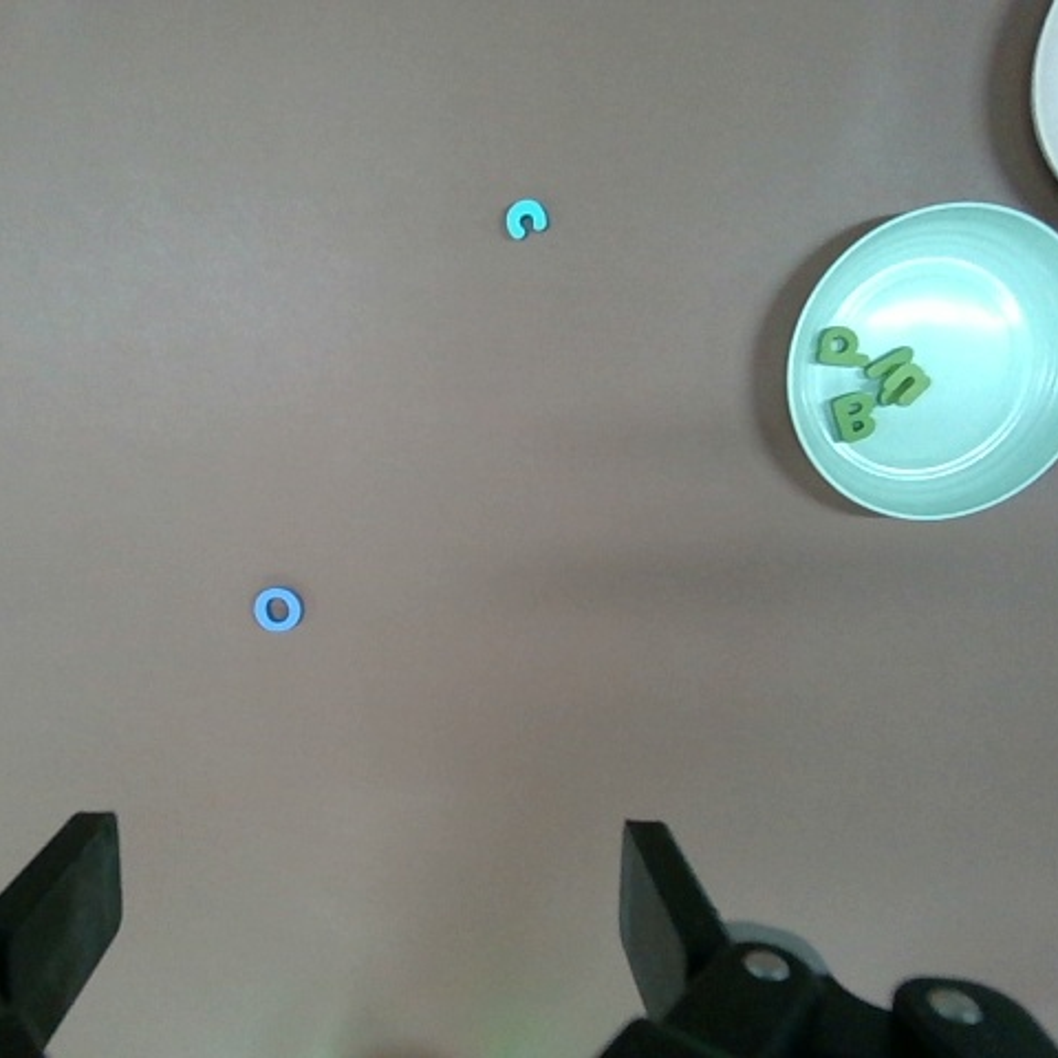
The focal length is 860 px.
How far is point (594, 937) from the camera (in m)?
0.657
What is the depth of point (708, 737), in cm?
62.0
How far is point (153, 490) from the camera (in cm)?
59.3
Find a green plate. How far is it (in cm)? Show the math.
Pixel: (970, 285)
Edges: (836, 264), (1057, 457)
Size in the image = √((1057 − 836)² + (457 − 264)²) = 293 px
Physical size ≈ 19.2 cm
Distance = focal length × physical size / size in the image = 860 × 19.2 / 293 = 56.4 cm
